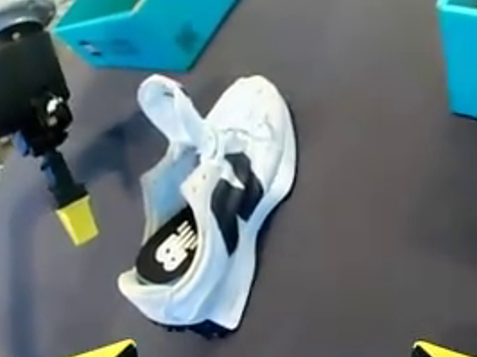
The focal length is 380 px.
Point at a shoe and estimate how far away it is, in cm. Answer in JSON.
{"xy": [225, 173], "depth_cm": 35.1}
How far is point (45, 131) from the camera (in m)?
0.237
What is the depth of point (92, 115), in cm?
66.9
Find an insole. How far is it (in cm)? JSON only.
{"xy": [165, 259], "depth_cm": 33.4}
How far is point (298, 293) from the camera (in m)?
0.362
